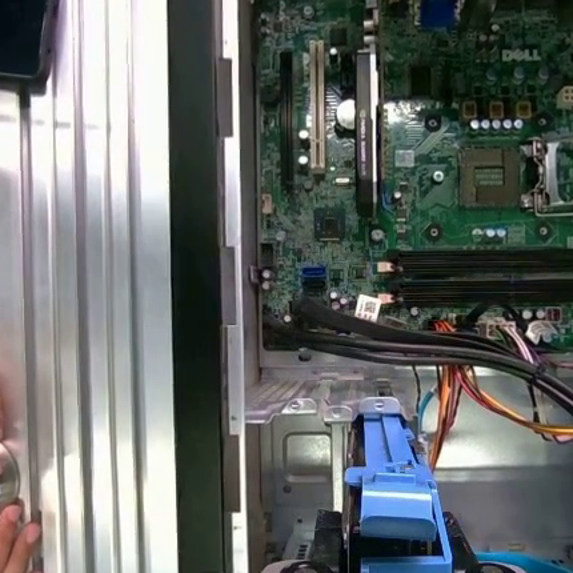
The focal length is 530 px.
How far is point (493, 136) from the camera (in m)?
0.358
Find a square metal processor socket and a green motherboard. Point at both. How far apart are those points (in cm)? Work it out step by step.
Square metal processor socket: at (488, 169), depth ≈ 35.8 cm
Green motherboard: at (477, 83), depth ≈ 35.8 cm
Offset in the image plane ≈ 6.0 cm
Depth offset = 35.8 − 35.8 = 0.0 cm
Straight-line distance = √(offset in the image plane² + depth offset²) = √(6.0² + 0.0²) = 6.0 cm
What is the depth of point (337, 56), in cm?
35.5
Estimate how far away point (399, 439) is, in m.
0.187
